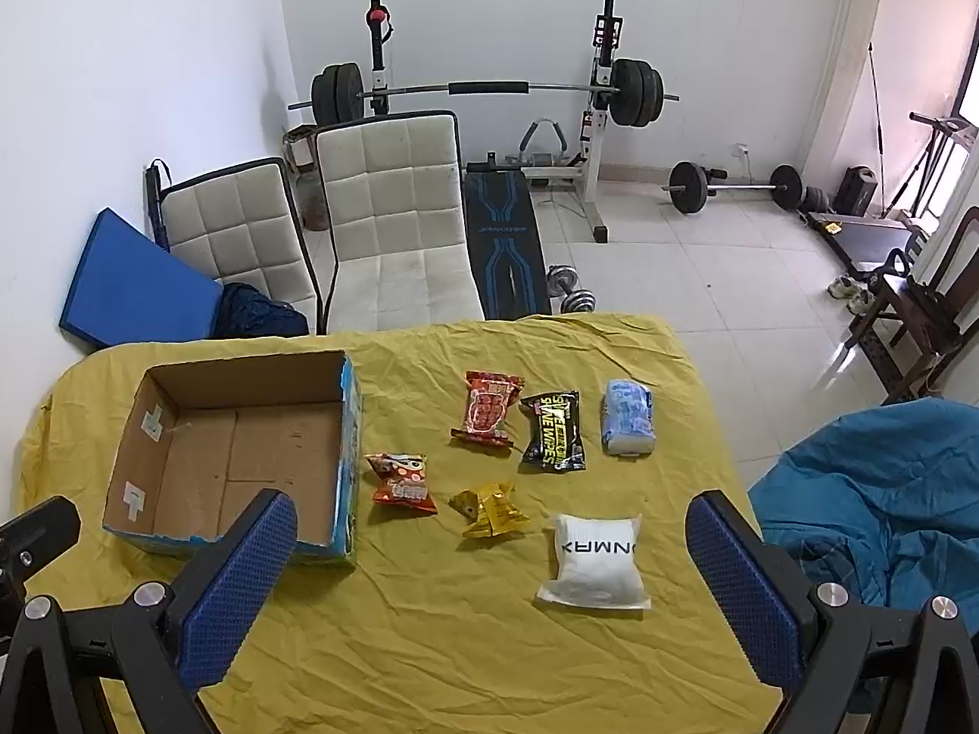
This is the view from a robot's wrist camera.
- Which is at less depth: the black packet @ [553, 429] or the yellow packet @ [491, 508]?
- The yellow packet
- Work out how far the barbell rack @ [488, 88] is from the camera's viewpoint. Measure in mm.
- 1685 mm
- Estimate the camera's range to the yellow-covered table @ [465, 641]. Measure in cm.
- 45.0 cm
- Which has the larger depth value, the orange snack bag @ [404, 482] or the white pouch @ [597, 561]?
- The orange snack bag
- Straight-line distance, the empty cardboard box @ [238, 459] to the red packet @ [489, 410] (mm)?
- 363 mm
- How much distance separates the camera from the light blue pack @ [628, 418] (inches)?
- 23.4 in
